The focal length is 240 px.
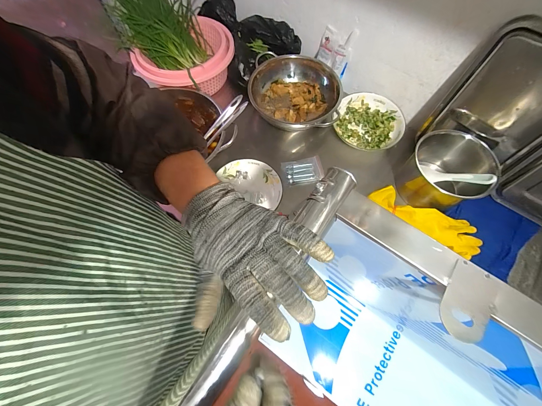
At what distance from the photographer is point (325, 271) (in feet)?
1.626

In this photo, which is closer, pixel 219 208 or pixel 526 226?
pixel 219 208

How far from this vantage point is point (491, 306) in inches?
8.34

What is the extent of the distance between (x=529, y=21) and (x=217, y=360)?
2.342 ft

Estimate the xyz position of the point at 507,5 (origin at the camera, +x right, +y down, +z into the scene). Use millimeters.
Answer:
(445, -372, 445)

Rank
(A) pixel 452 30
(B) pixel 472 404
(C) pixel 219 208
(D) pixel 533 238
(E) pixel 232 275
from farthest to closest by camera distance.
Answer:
(D) pixel 533 238 → (A) pixel 452 30 → (B) pixel 472 404 → (C) pixel 219 208 → (E) pixel 232 275

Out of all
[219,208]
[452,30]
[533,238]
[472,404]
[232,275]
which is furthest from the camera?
[533,238]

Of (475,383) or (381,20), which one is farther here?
(381,20)

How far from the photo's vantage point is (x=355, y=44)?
660 millimetres

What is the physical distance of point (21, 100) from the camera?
0.580 feet

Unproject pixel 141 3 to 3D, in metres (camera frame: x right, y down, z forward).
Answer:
(-0.373, -0.574, 0.680)

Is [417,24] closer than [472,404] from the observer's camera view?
No

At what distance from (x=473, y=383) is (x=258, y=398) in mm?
506

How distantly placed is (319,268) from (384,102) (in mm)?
540

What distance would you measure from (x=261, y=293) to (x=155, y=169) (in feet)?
0.619

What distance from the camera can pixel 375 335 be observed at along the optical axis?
459mm

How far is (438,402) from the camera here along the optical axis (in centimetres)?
42.2

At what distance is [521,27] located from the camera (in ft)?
1.403

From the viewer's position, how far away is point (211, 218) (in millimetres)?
240

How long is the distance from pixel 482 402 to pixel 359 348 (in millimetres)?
225

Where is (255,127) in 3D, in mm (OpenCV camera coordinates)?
(-47, -233, 731)

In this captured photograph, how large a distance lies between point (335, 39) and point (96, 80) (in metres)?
0.641

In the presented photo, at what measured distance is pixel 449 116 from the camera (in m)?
0.620
